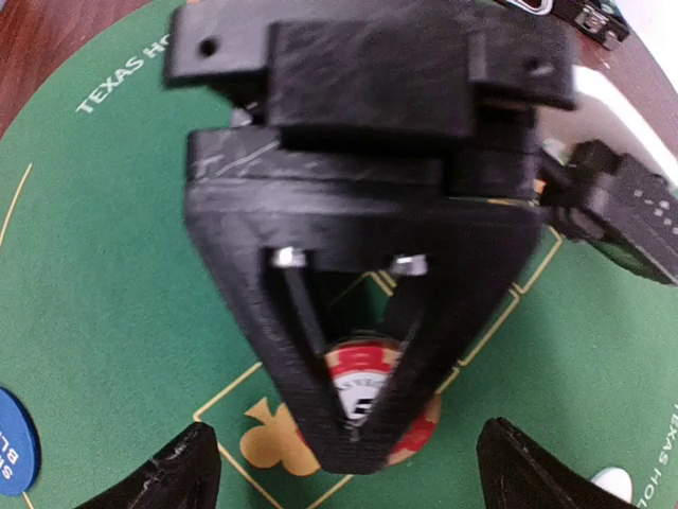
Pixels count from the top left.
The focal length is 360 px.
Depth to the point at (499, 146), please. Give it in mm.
53 mm
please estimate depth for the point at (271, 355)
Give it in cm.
7.0 cm
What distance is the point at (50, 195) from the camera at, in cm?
12.4 cm
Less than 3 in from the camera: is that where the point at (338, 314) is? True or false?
false
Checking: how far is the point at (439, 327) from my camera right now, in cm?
6.6 cm
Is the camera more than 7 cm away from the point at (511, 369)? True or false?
true
